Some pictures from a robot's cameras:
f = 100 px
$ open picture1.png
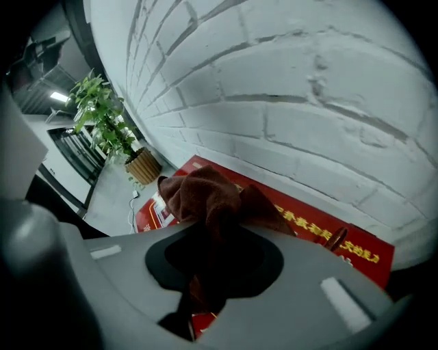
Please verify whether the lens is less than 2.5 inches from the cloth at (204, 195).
no
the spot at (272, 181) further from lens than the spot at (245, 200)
yes
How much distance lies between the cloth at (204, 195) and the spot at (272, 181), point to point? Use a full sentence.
The actual distance between the cloth at (204, 195) and the spot at (272, 181) is close to 5.8 inches.
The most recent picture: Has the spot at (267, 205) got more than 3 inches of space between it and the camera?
yes
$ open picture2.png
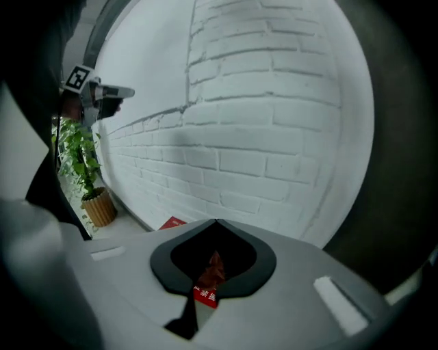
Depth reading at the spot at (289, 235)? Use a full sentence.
The depth of the spot at (289, 235) is 10.2 inches.
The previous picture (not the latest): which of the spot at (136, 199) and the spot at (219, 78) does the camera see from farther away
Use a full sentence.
From the camera's viewpoint, the farther of the spot at (136, 199) and the spot at (219, 78) is the spot at (136, 199).
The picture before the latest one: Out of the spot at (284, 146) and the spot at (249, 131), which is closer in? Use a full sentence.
Looking at the spot at (284, 146) and the spot at (249, 131), the camera sits closer to the spot at (284, 146).
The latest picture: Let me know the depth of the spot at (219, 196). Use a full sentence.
From where the picture was taken, the spot at (219, 196) is about 12.4 inches away.
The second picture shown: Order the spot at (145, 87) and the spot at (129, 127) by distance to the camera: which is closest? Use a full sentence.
Out of the spot at (145, 87) and the spot at (129, 127), closest to the camera is the spot at (145, 87).
